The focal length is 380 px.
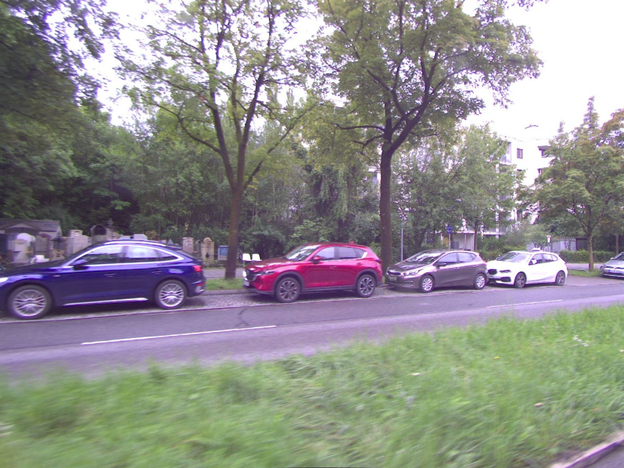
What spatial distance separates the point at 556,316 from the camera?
552 centimetres

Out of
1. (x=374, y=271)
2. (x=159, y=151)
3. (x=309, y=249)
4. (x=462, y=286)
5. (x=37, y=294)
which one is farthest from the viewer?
(x=159, y=151)

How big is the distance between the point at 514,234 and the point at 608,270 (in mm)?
21451

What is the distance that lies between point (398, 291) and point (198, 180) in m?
22.0

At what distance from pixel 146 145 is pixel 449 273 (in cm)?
2302

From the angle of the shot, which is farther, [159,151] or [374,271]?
[159,151]

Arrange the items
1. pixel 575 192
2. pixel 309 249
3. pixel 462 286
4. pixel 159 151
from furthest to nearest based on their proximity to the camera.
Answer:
pixel 159 151 > pixel 575 192 > pixel 462 286 > pixel 309 249

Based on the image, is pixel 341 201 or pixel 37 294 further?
pixel 341 201

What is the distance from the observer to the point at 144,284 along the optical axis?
31.2 feet

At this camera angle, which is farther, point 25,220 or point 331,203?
point 331,203

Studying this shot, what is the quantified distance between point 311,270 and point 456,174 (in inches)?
678

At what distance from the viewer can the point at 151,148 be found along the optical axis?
27.7 metres

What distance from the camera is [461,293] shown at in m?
11.8

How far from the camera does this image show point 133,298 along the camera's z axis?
10013mm

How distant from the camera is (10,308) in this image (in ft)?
28.0

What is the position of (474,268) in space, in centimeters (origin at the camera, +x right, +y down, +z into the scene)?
(618, 127, 1430)

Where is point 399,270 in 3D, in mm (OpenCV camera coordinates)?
(3078, 1206, 13260)

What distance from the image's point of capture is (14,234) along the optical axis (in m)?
17.8

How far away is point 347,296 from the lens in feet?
37.3

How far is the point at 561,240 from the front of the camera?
3812cm

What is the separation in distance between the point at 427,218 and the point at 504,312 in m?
21.0

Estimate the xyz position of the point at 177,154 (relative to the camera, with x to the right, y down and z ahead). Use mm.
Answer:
(-9292, -5305, 27050)

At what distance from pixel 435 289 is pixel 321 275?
3.93 metres
